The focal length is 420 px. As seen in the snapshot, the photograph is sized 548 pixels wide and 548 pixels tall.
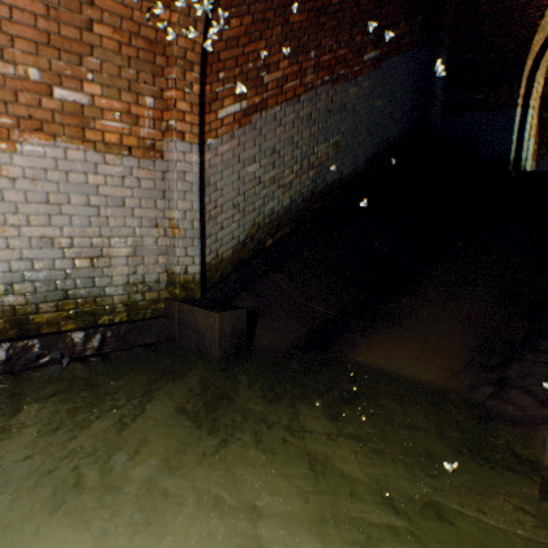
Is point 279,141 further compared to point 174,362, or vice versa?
point 279,141

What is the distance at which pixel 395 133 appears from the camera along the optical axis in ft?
23.1

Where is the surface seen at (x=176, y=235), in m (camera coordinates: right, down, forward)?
(-0.93, -0.36, 4.34)

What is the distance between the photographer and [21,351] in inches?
144

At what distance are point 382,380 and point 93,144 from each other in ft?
10.7

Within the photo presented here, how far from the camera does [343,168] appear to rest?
6250 mm

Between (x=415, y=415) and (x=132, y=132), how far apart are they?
11.6 ft

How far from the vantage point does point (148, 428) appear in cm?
327

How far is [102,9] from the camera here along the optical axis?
3.78 m

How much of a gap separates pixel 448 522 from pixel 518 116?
11525 millimetres

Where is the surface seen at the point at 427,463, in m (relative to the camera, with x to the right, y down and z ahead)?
(1.06, 1.31, 2.68)

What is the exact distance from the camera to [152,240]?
4405 mm

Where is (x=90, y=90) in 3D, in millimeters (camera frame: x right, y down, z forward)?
(-1516, -1529, 3882)

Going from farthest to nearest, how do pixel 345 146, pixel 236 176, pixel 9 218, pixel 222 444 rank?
1. pixel 345 146
2. pixel 236 176
3. pixel 9 218
4. pixel 222 444

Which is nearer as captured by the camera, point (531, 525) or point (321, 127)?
point (531, 525)

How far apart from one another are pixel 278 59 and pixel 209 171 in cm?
165

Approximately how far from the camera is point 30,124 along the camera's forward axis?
3642 mm

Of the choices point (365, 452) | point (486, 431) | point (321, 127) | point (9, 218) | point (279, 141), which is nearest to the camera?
point (486, 431)

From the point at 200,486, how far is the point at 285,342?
5.95 ft

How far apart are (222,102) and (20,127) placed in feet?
6.41

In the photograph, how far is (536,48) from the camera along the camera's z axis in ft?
33.5

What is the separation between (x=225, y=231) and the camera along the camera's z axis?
4.98 m
